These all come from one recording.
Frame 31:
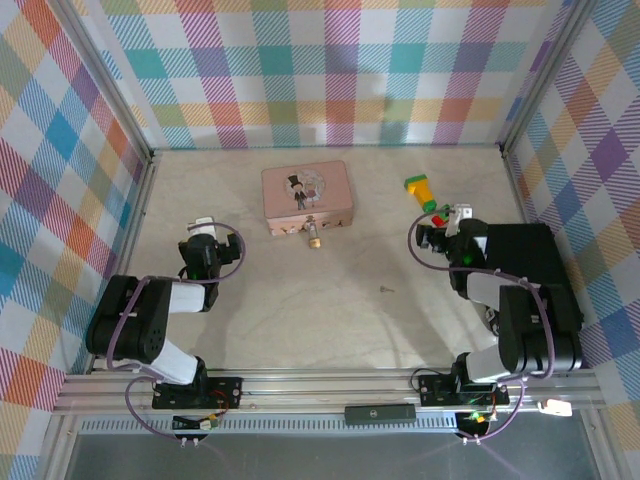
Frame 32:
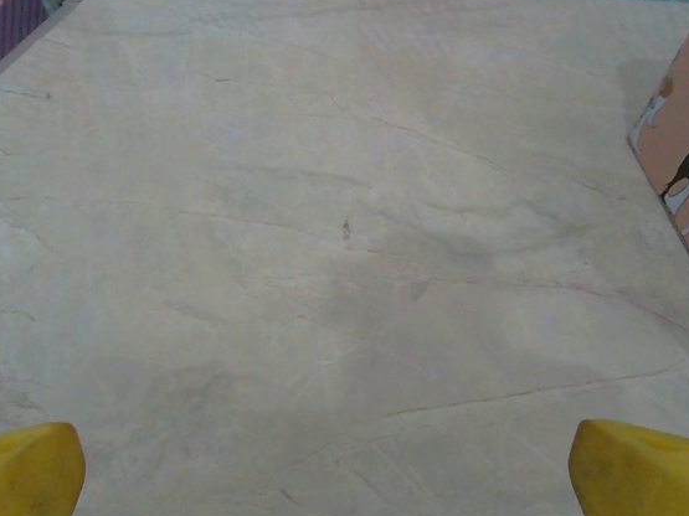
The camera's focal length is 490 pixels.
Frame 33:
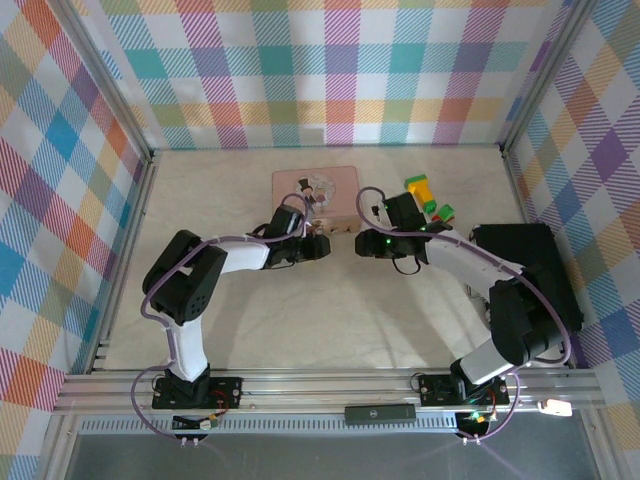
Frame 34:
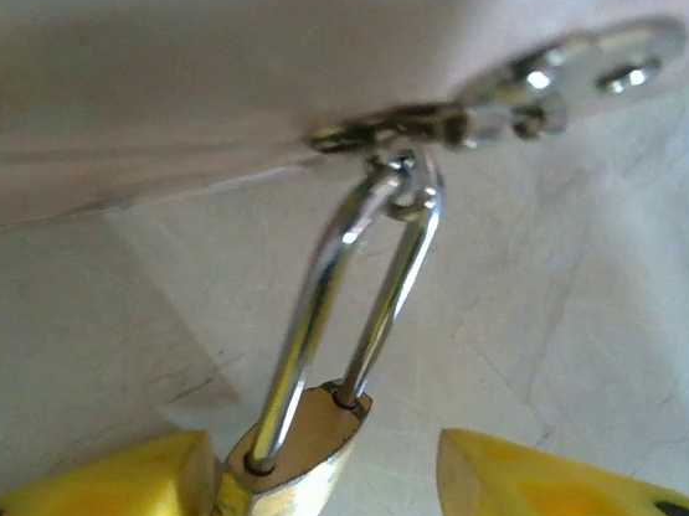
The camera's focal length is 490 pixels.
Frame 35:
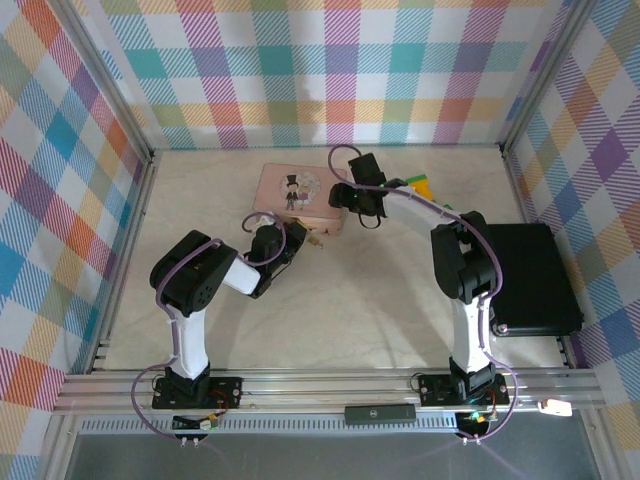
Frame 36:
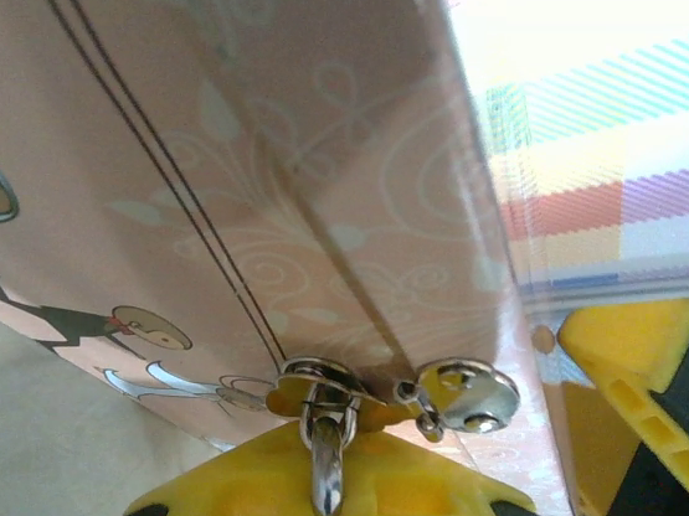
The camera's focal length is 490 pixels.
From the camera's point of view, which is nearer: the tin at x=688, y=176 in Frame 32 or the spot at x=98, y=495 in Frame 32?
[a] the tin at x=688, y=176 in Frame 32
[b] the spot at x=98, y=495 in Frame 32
b
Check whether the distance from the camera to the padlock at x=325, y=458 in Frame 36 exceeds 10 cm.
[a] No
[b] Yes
a
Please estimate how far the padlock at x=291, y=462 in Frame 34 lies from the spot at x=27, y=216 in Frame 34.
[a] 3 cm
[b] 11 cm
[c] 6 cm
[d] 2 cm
c
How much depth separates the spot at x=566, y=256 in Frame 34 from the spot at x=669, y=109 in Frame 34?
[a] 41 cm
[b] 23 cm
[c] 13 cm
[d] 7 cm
d
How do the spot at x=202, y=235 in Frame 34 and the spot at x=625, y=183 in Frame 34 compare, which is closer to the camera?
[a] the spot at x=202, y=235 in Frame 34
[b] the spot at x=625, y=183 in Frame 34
a
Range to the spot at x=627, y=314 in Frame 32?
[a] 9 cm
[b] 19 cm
b
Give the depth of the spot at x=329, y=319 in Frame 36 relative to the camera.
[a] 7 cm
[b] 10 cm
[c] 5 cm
a
